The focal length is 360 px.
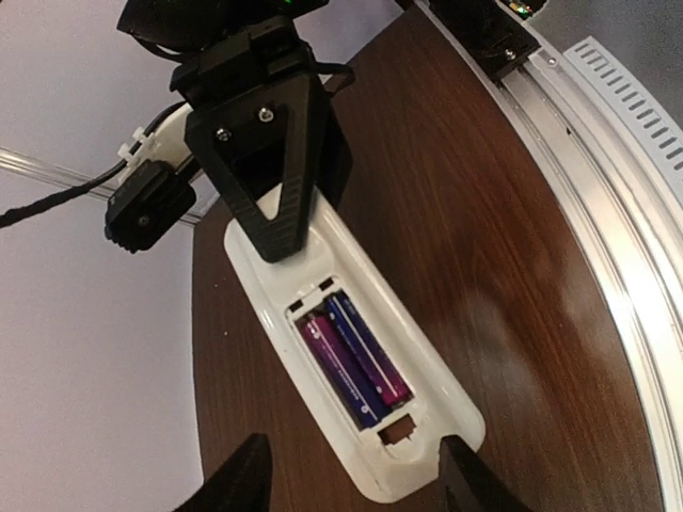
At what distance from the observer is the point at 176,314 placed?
2.434ft

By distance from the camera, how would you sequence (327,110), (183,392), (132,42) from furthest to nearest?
(183,392), (132,42), (327,110)

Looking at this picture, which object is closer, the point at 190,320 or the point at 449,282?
the point at 449,282

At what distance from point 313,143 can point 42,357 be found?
0.691 meters

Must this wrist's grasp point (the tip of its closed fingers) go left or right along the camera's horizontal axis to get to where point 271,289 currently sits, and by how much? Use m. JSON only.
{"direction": "left", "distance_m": 0.030}

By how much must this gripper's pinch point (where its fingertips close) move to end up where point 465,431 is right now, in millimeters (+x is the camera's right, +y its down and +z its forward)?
(36, -1, 9)

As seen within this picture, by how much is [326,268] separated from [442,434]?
69mm

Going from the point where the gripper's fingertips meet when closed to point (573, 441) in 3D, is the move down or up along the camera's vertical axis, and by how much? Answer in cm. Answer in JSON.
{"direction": "down", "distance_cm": 7.6}

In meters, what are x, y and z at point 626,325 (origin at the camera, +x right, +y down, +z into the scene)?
(0.199, 0.042, 0.204)

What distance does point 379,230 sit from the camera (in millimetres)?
397

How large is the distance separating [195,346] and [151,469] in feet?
0.901

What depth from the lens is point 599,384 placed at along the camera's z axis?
0.686ft

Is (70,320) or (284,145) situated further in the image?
(70,320)

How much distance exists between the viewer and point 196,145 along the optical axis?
5.57 inches

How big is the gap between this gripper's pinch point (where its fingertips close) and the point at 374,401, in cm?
2.2

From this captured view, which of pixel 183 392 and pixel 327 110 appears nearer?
pixel 327 110

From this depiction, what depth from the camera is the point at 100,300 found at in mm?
622

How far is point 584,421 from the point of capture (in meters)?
0.209

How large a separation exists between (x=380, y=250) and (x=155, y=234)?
0.823ft

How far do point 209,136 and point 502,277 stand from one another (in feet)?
0.812

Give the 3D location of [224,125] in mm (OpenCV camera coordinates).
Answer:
(-55, -61, 142)

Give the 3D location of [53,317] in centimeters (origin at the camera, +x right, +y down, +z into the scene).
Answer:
(-57.7, 9.8, 53.2)

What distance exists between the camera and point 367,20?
19.70 inches

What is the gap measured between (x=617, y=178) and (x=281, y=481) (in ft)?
1.672

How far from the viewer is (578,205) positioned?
0.813ft

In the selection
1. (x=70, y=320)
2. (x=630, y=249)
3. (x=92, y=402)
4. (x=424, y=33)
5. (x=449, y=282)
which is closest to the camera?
(x=630, y=249)

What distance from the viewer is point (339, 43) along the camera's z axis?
51.8 cm
